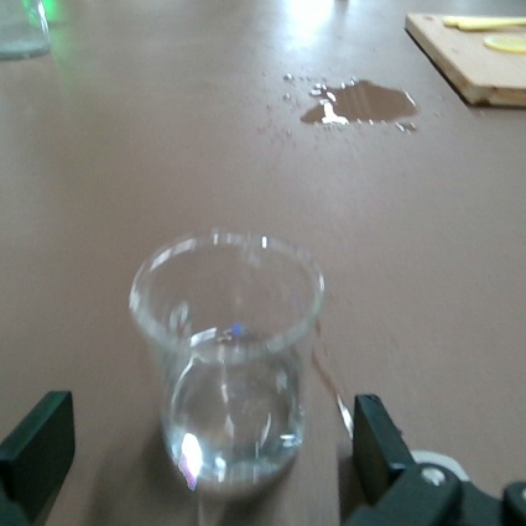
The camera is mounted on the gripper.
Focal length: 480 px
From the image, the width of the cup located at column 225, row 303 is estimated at two inches.
